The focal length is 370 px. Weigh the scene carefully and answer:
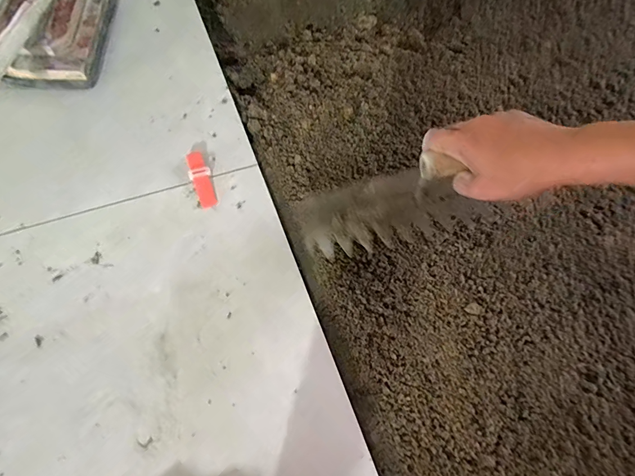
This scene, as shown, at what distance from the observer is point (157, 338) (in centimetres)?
43.0

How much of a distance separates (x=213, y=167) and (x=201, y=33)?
284mm

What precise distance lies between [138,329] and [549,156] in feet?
1.498

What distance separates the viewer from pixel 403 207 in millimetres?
459

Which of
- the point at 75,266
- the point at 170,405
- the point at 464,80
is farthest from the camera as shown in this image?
the point at 464,80

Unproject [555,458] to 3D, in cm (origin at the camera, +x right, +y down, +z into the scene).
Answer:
(25.8, 24.1, 42.5)

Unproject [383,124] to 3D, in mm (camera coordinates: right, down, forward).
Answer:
(102, -177, 596)

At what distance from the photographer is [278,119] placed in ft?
1.871

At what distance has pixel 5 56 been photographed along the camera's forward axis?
464 mm

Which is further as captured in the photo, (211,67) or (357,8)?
(357,8)

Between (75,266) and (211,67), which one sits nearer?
(75,266)

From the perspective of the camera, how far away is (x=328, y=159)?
55.9 centimetres

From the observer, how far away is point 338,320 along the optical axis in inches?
18.28

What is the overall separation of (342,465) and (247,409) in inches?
4.54

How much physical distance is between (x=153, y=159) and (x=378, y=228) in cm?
33.9

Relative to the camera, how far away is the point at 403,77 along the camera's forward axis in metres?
0.634

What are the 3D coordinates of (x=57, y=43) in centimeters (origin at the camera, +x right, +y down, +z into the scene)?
(-38.7, -28.9, 53.4)

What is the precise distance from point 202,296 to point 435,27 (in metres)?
0.657

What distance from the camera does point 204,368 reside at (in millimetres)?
421

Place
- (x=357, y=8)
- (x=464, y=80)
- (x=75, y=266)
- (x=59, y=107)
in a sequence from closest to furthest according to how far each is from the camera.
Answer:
1. (x=75, y=266)
2. (x=59, y=107)
3. (x=464, y=80)
4. (x=357, y=8)

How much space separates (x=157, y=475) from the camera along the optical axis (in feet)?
1.221

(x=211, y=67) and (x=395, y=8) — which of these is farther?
(x=395, y=8)

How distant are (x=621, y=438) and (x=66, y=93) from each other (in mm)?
858
